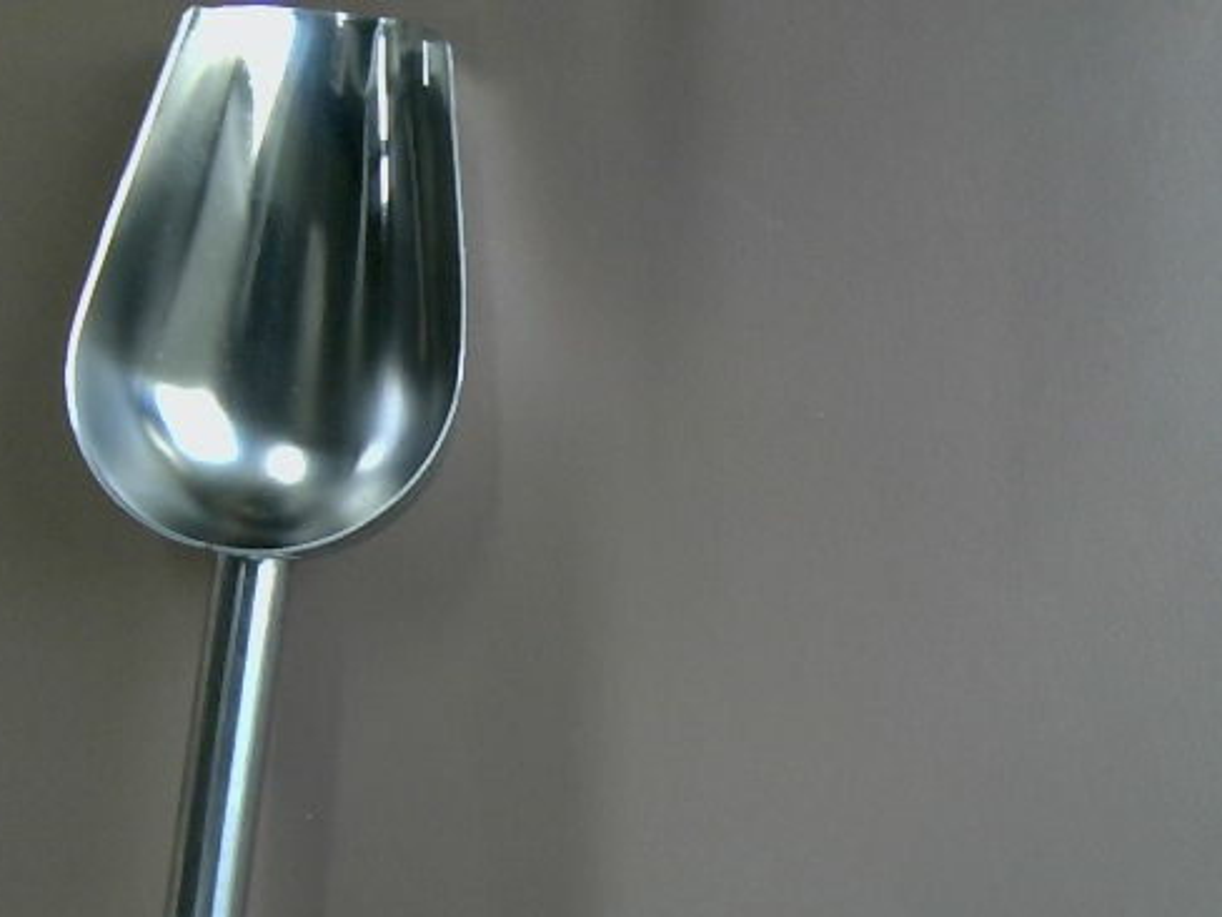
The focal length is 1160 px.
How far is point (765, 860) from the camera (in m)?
0.33
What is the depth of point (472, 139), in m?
0.31
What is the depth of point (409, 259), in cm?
29.3
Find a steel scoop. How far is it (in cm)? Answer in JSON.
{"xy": [264, 352], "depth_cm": 28.8}
